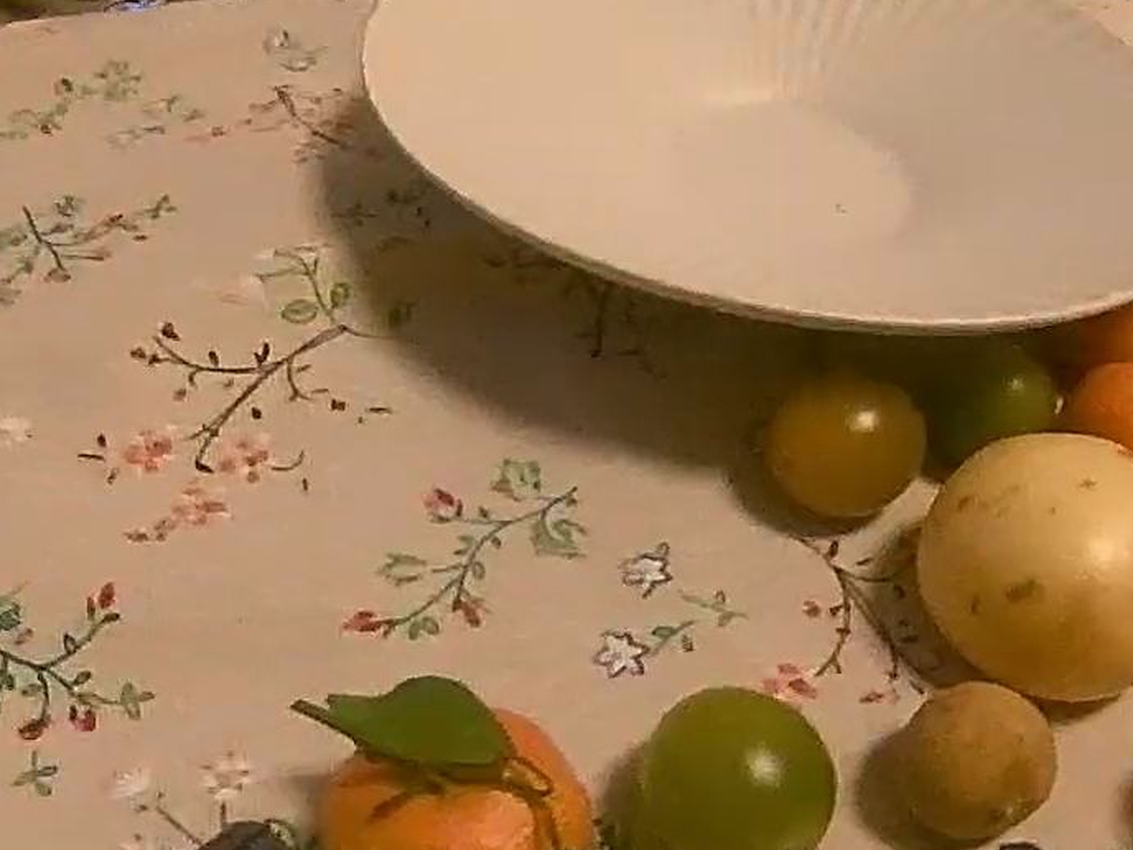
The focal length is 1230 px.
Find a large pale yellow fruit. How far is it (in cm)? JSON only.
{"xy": [1049, 551], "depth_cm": 19.7}
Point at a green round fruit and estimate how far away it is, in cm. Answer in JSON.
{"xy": [738, 775], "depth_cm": 17.7}
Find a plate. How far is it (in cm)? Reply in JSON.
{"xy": [794, 112], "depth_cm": 32.8}
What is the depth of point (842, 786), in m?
0.20
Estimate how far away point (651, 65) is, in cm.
32.5
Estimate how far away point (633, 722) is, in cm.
20.7
